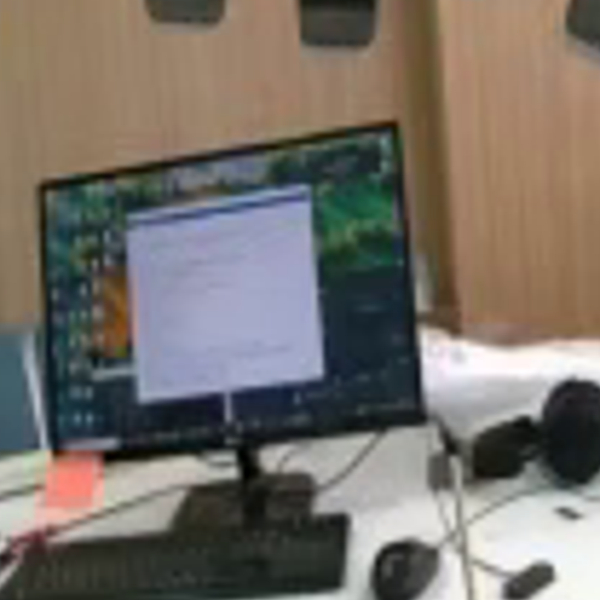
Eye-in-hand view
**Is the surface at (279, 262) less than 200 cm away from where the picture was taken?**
Yes

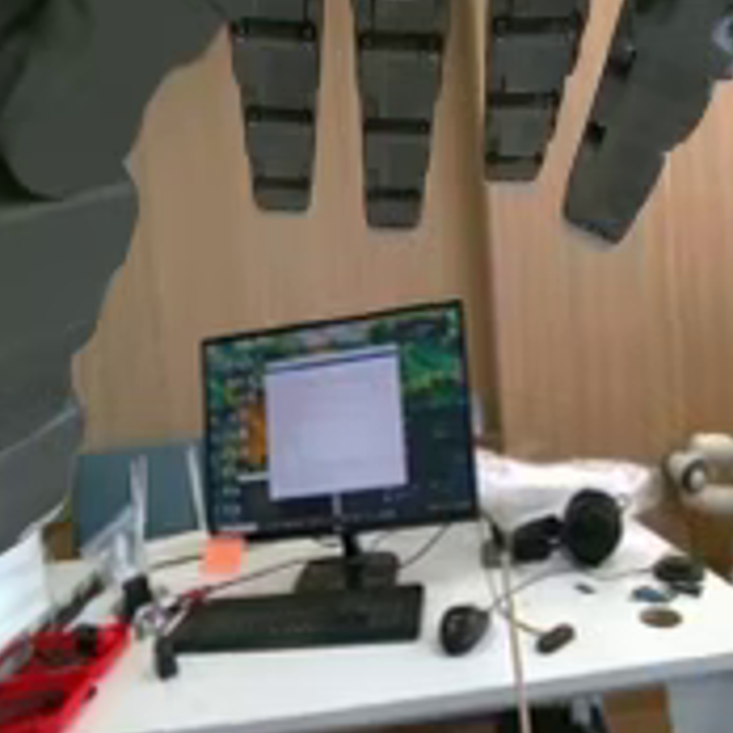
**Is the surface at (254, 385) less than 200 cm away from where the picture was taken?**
Yes

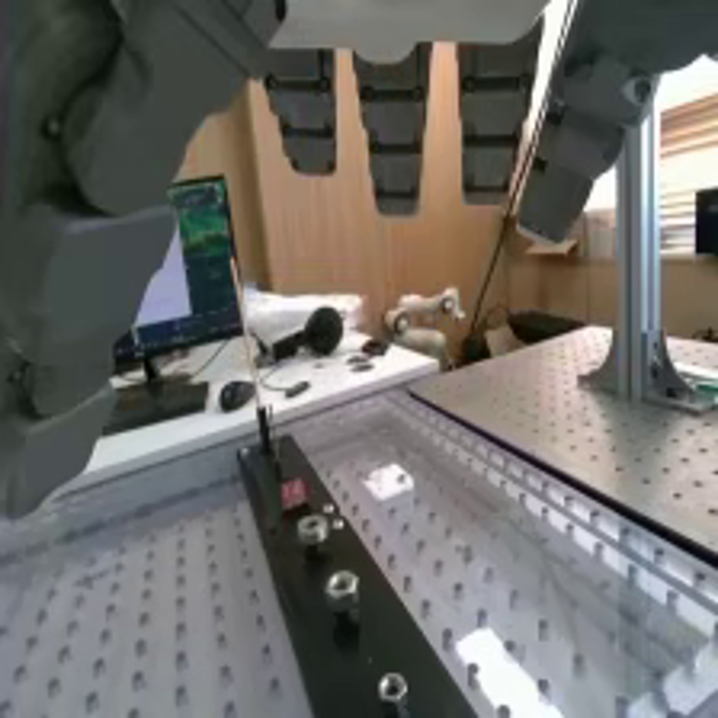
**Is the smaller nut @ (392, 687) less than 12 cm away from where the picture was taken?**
No

